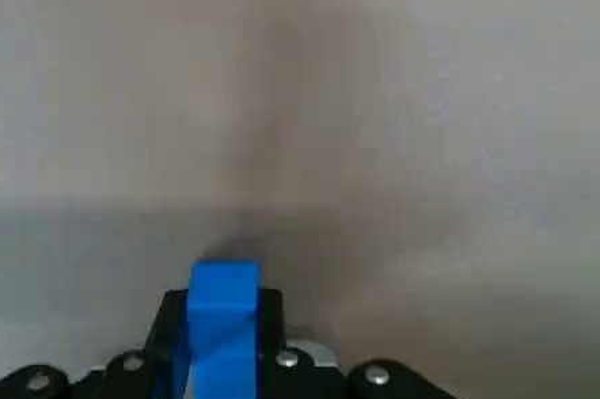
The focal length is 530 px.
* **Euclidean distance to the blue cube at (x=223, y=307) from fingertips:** 2.0 cm
